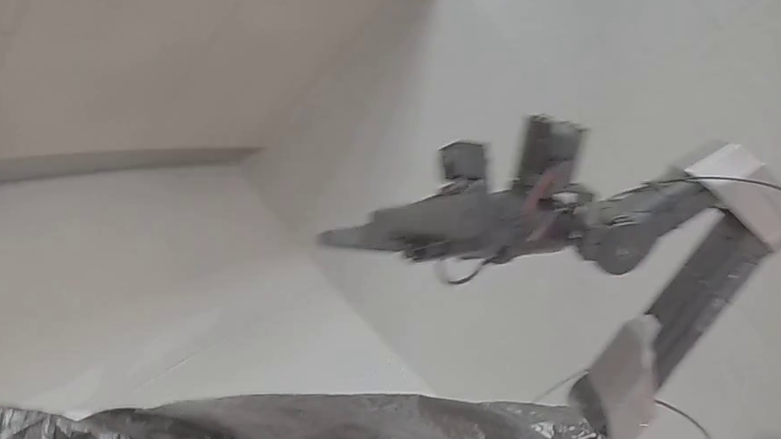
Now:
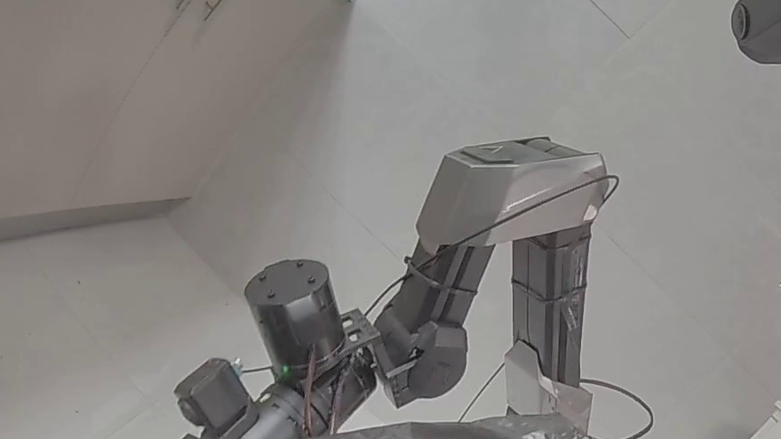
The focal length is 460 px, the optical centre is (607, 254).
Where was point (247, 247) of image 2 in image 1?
[317, 202]
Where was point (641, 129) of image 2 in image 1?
[722, 125]
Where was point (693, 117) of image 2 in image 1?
[776, 119]
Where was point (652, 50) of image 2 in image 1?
[742, 45]
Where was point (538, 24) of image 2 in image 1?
[629, 8]
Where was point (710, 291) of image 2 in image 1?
[772, 297]
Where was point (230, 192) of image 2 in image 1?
[305, 145]
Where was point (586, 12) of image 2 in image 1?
[679, 0]
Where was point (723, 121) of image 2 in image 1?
out of view
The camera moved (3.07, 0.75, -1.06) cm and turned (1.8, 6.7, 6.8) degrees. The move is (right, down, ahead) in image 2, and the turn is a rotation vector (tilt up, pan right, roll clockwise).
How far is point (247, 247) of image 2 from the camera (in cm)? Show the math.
Match in image 1: (317, 202)
Lens distortion: too large to triangulate
Estimated depth ≈ 100.5 cm
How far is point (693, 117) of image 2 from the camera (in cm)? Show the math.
Match in image 1: (776, 119)
Lens distortion: too large to triangulate
Estimated depth ≈ 116.5 cm
